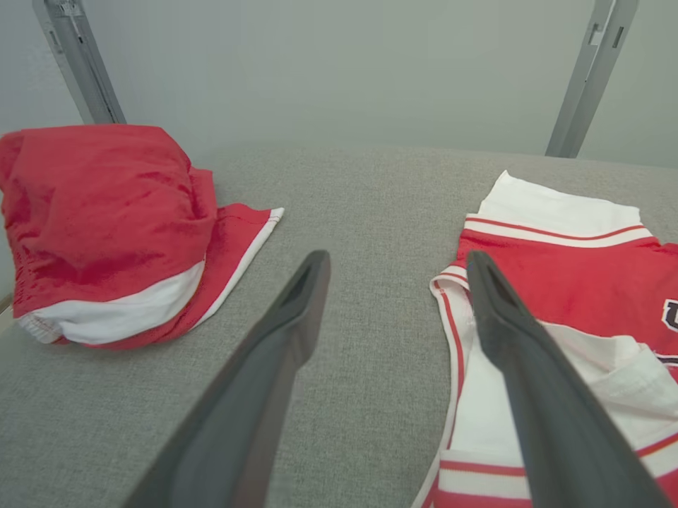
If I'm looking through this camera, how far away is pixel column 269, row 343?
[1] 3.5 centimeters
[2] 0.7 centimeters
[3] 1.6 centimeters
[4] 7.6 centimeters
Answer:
4
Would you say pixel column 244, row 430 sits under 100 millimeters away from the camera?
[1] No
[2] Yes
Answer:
2
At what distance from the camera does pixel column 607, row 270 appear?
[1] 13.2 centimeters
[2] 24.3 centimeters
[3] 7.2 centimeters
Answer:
2
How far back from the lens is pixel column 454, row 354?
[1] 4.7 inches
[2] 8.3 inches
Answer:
2
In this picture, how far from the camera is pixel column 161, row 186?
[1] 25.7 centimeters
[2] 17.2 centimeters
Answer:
1
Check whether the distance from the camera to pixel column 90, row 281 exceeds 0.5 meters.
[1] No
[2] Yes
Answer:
1
